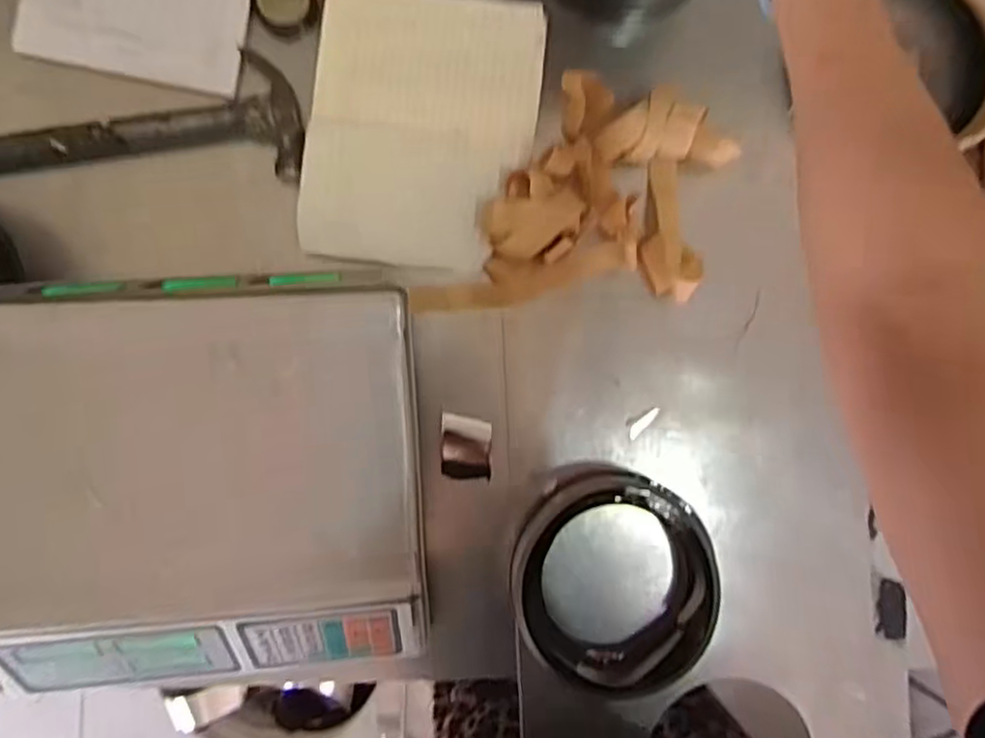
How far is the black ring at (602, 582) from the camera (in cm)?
61.2
